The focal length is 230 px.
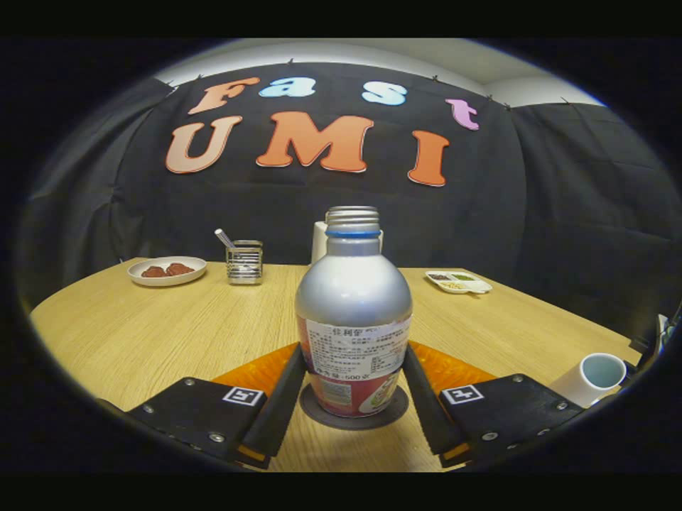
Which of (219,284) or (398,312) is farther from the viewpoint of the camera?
(219,284)

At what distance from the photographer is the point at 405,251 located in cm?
89.2

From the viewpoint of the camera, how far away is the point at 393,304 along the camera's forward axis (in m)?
0.103

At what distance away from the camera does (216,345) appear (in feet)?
0.819

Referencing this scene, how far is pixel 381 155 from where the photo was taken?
0.796 metres

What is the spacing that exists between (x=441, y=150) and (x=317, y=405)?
1.019 meters

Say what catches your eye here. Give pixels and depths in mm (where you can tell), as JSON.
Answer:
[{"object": "dark round coaster", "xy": [353, 417]}, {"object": "orange mat", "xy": [455, 369], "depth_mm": 93}, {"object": "silver metal bottle", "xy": [353, 312], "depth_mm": 99}, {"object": "white cylindrical cup", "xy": [592, 378]}]

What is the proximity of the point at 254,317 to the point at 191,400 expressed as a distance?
31.3 cm

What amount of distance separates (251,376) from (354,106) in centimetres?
99.1

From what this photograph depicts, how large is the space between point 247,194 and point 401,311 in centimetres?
81.8

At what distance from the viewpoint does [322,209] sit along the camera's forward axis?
2.695 feet

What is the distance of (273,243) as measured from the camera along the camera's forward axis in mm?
830

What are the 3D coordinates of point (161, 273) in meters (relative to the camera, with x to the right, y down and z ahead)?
(-0.454, 0.046, 0.458)

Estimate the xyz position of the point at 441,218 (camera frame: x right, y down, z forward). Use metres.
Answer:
(0.407, -0.174, 0.876)

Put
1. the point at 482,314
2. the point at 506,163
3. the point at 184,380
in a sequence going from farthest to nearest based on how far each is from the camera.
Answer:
the point at 506,163 > the point at 482,314 > the point at 184,380

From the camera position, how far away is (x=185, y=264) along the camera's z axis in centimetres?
57.5

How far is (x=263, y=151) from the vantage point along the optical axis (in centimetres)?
74.4

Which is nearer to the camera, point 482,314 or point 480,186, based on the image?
point 482,314
